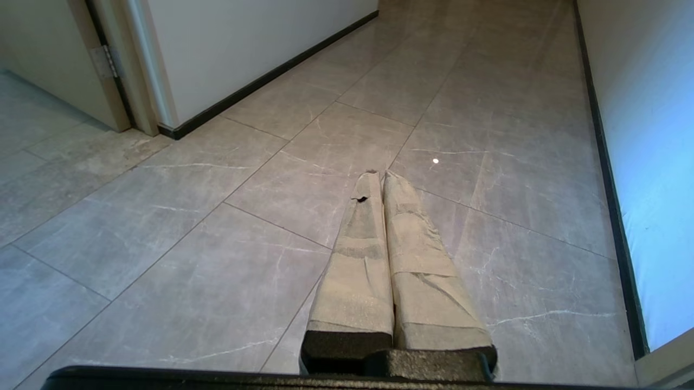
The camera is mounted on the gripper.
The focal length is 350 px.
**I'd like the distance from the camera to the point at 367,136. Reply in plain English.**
From the lens, the point at 367,136 is about 1.49 meters away.

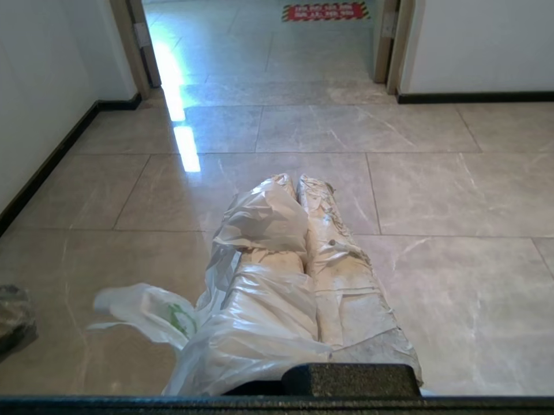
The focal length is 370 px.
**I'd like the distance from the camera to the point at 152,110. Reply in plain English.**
From the lens, the point at 152,110 is about 1.66 meters away.

